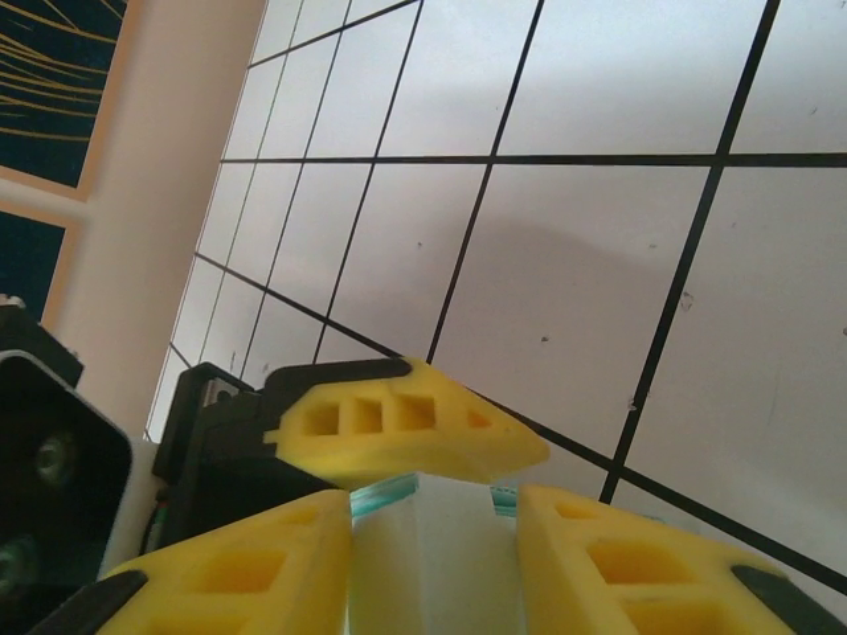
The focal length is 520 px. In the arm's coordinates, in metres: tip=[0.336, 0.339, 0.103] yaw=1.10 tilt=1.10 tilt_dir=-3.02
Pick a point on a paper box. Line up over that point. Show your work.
Paper box: at (437, 582)
Going straight down, the gripper lands at: (434, 515)
Offset right in the image ~ 0.010 m
Offset up in the image ~ -0.009 m
Image right, in the arm's axes = (cos(yaw), sin(yaw)) = (cos(1.10), sin(1.10)) = (0.454, 0.891)
Image up, in the arm's axes = (-sin(yaw), cos(yaw)) = (-0.891, 0.454)
Move = offset right * image right + offset up * image up = 0.010 * (0.454, 0.891) + (-0.009) * (-0.891, 0.454) = (0.013, 0.005) m
Goal = tip + move = (0.336, 0.339) + (0.013, 0.005) = (0.349, 0.344) m
Distance to move = sqrt(0.013**2 + 0.005**2) = 0.014 m
Already lined up (within 0.02 m)? 0.014 < 0.02, so yes
